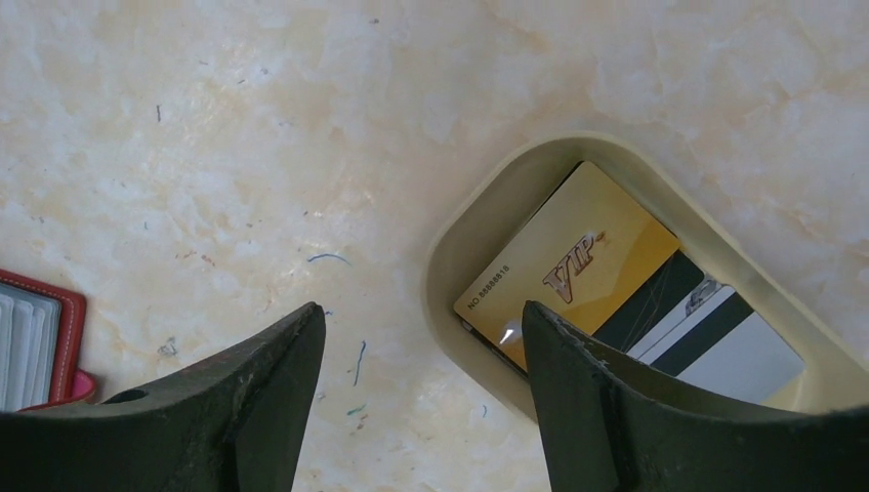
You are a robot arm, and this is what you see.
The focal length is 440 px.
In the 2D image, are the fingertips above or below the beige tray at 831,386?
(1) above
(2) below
1
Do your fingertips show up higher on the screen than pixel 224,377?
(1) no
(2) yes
2
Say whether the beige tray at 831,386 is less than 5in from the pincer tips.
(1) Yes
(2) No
2
